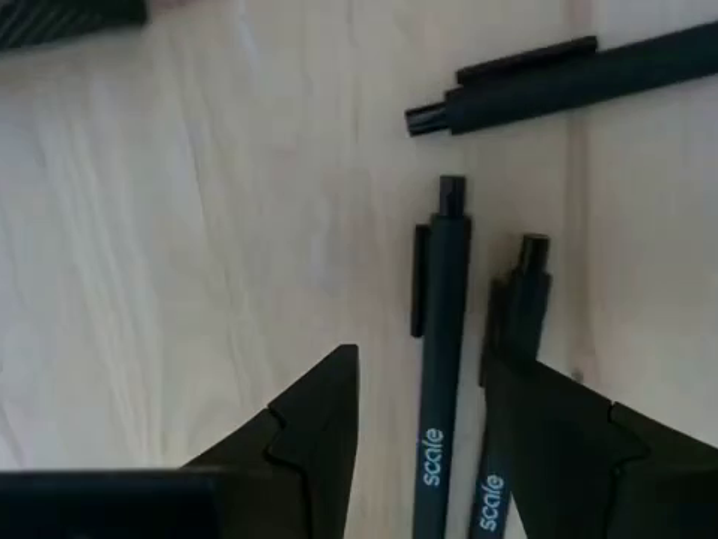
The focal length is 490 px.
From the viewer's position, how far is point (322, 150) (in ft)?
0.41

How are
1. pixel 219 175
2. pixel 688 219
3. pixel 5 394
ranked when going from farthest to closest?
1. pixel 5 394
2. pixel 219 175
3. pixel 688 219

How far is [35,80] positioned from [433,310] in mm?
126

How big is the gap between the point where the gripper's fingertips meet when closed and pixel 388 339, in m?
0.02

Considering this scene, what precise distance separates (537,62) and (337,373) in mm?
80

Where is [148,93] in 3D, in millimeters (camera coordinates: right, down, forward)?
(-56, -47, 130)

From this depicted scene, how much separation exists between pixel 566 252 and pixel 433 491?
0.247 feet

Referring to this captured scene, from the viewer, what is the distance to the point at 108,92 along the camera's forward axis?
0.13 m

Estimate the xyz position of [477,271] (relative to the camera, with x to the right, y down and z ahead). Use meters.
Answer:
(0.030, 0.001, 0.121)

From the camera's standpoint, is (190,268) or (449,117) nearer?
(449,117)

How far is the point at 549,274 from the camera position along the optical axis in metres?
0.12

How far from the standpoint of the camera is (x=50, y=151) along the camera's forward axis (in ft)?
0.46

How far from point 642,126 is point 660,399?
6.9 cm

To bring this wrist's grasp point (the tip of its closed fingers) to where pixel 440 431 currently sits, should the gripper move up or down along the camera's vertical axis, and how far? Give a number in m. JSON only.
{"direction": "down", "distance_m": 0.023}

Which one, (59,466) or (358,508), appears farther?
(59,466)

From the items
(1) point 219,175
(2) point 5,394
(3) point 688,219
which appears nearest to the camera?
(3) point 688,219

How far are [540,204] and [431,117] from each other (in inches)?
1.30

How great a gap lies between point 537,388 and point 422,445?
6.1 cm

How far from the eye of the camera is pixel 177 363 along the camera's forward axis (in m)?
0.15

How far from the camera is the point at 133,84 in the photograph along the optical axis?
0.13m

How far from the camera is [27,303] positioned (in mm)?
157

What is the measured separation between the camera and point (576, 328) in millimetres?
121

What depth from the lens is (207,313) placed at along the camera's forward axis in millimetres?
144

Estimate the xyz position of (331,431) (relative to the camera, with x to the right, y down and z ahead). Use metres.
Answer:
(-0.004, 0.024, 0.072)

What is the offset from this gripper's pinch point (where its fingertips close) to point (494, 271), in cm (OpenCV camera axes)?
(2.1, -2.0, 1.1)

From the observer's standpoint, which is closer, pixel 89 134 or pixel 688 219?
pixel 688 219

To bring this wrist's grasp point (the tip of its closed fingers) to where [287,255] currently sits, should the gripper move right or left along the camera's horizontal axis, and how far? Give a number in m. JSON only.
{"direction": "left", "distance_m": 0.032}
